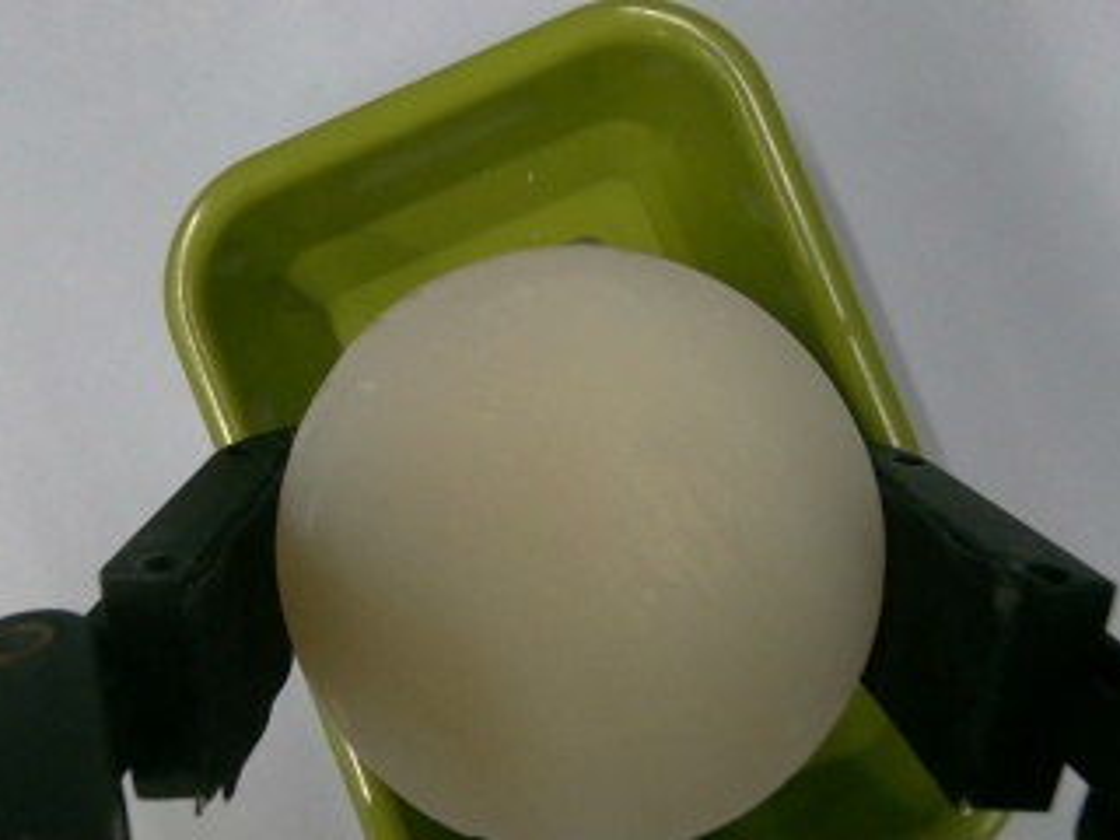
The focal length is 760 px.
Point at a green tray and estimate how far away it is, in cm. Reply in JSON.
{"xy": [596, 131], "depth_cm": 12.4}
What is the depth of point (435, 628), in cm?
7.2
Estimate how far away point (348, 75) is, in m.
0.15
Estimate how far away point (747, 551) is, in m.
0.07
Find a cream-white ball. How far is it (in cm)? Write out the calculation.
Position in the image: (582, 547)
Edge pixels: (278, 542), (880, 542)
Size in the image = 880 - 278 = 602 px
True size: about 6.1 cm
Depth = focal length * true size / size in the image = 760 * 6.1 / 602 = 7.7 cm
